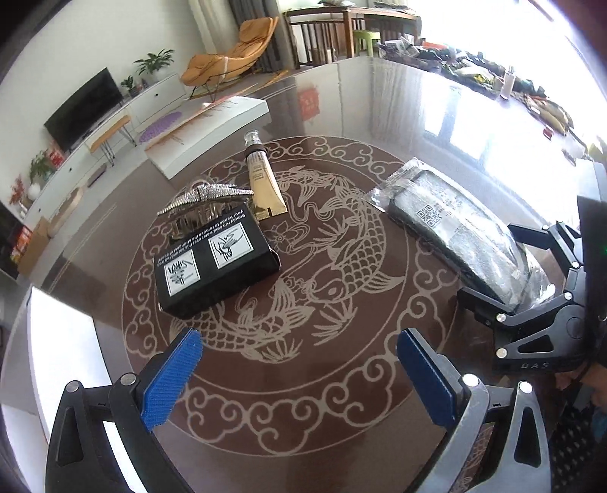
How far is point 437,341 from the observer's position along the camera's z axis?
0.150 m

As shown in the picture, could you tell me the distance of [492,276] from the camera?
15.1cm

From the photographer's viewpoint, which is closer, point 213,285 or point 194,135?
point 213,285

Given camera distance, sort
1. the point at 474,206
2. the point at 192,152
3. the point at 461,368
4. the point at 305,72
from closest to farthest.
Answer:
the point at 461,368 < the point at 474,206 < the point at 192,152 < the point at 305,72

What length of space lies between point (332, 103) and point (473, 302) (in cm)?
37.1

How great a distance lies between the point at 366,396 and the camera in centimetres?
14.3

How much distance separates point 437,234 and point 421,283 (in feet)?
0.153

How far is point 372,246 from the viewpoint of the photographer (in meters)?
0.197

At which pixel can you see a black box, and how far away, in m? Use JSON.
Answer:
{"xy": [216, 261], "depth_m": 0.173}

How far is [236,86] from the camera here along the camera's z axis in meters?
1.793

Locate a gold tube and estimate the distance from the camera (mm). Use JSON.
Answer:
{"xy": [263, 182], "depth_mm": 239}

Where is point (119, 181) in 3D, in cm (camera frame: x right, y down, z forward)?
(-144.2, -66.6, 140.8)

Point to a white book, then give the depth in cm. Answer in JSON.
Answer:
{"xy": [213, 128], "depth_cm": 30.7}

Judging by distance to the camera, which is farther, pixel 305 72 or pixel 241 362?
pixel 305 72

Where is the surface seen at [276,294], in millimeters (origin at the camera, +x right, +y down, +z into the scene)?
(-17, 26, 191)

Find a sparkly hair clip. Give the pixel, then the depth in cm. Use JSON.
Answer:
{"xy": [205, 197], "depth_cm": 19.0}

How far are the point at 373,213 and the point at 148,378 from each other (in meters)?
0.215

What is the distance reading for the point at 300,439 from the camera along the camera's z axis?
5.27 inches

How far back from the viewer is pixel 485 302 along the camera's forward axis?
0.128 metres

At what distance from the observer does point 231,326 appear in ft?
0.603

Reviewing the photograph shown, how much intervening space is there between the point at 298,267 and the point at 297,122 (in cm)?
25.0
